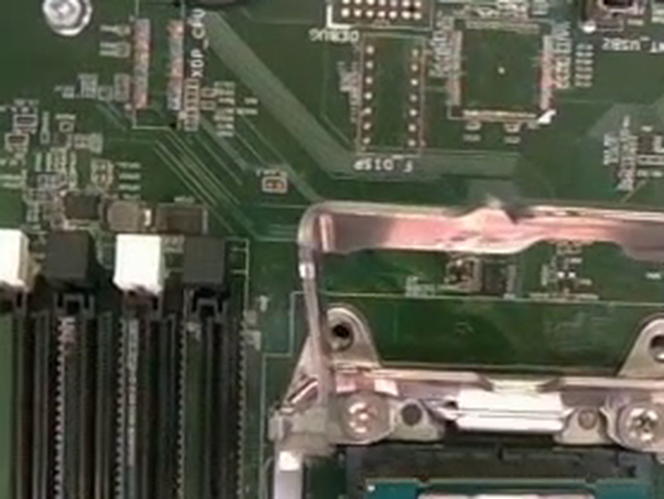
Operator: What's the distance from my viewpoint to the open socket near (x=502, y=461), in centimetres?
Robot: 15.4cm
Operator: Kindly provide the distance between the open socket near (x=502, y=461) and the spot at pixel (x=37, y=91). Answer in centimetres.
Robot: 10.0cm
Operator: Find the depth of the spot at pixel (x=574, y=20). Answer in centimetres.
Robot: 15.9cm
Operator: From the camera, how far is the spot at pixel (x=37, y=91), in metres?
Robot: 0.166m
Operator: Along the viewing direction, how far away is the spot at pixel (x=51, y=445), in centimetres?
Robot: 16.6cm
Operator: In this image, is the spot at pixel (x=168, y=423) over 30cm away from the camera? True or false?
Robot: false
